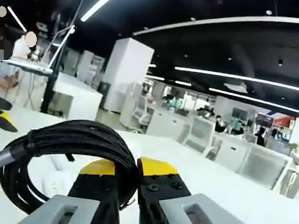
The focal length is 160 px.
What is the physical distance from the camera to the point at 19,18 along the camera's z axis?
11.353 feet

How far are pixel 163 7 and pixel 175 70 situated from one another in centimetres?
273.3

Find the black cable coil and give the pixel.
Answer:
(66, 143)

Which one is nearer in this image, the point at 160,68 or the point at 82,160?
the point at 82,160

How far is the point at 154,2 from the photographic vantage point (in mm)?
2597

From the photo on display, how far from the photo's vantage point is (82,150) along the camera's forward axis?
0.079m

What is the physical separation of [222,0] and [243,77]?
2928mm

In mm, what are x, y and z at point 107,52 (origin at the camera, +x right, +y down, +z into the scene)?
(-1473, -2092, 5199)

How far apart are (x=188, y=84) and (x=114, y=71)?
2.497 meters

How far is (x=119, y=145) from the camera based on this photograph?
0.095 metres

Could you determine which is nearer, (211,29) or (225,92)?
(211,29)

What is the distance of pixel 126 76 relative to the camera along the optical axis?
4.836 metres

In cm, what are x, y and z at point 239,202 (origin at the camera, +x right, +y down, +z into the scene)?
(30.8, 31.3, 40.6)

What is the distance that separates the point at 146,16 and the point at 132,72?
78.66 inches

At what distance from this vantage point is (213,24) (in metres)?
2.606

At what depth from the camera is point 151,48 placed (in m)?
5.114

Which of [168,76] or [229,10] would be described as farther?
[168,76]

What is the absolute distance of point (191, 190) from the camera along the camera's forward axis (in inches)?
17.29
